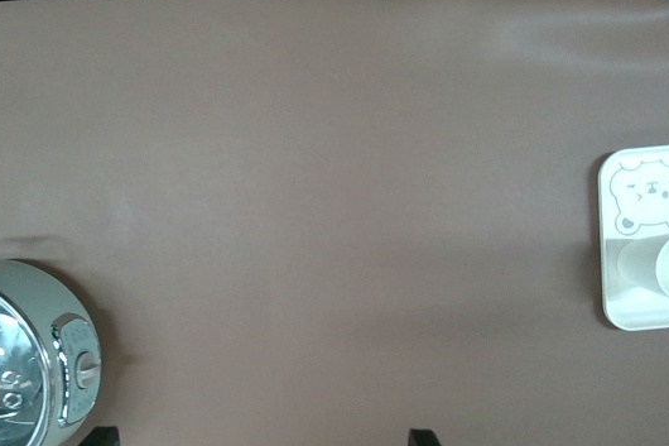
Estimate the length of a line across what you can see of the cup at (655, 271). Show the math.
Physical span ≈ 6.2 cm
Edges: (655, 236), (655, 291)
Span in pixels = 291 - 236 = 55 px
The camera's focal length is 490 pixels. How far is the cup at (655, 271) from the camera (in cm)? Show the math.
Distance from the camera = focal length * physical span / span in pixels = 490 * 6.2 / 55 = 55.2 cm
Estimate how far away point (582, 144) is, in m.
0.595
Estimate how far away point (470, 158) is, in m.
0.599
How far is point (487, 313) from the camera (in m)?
0.611
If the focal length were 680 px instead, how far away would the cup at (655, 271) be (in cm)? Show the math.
Distance from the camera = focal length * physical span / span in pixels = 680 * 6.2 / 55 = 76.7 cm
